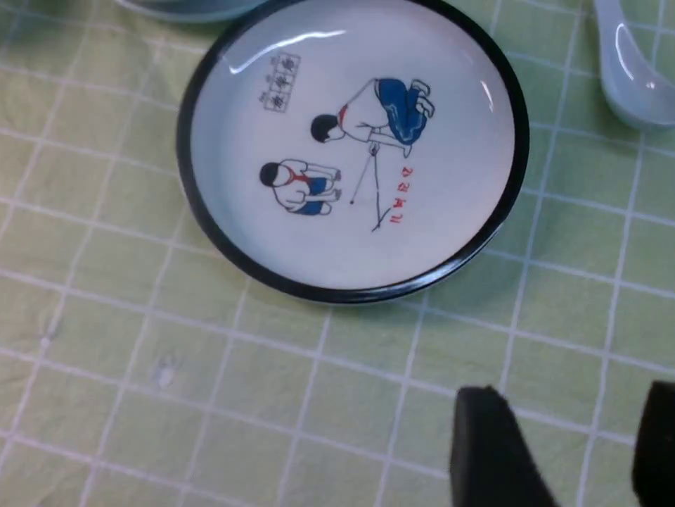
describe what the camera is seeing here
A white plate with a dark rim and a cartoon drawing sits on a green checked surface, with a white spoon at the upper right, part of another dish at the top edge and dark gripper fingers at the lower right.
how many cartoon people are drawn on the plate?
Two
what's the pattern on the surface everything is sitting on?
It has a grid of pale lines over a light green background.
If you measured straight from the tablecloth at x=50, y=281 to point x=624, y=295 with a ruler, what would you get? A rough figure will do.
31 cm.
